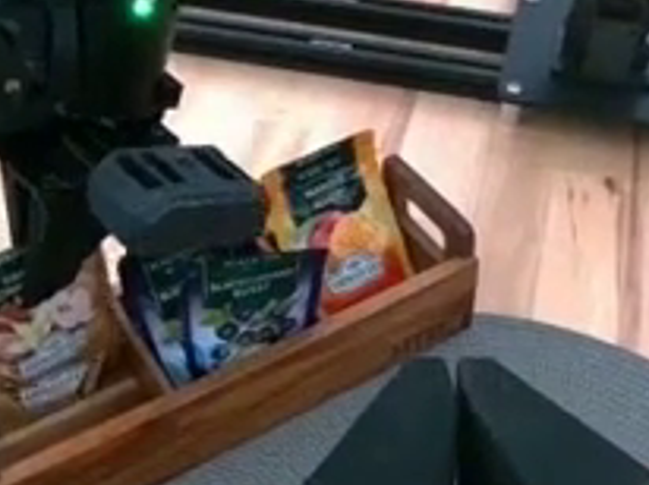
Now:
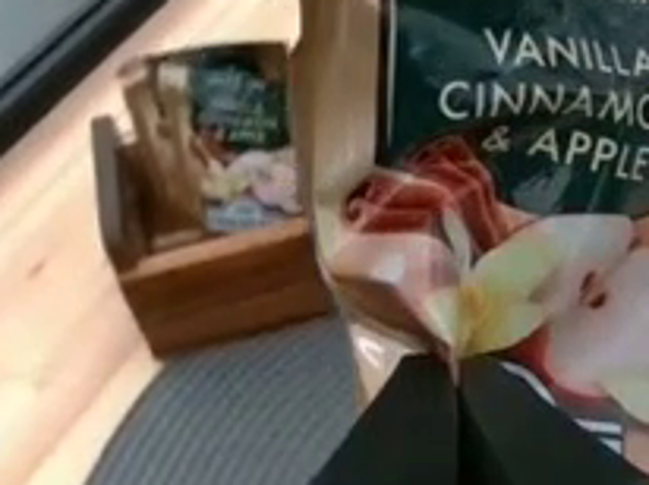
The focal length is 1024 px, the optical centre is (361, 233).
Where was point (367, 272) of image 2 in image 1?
moved
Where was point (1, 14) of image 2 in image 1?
out of view
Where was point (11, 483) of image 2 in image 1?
out of view
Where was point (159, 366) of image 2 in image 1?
out of view
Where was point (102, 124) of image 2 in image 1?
out of view
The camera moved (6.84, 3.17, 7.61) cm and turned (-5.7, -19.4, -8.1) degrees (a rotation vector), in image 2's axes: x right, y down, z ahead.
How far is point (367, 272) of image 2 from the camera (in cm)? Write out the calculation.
Same point in image 1: it moved, so can't triangulate
Estimated depth ≈ 11.0 cm
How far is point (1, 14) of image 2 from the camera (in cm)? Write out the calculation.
Same point in image 1: out of view, so can't triangulate
Estimated depth ≈ 201.7 cm
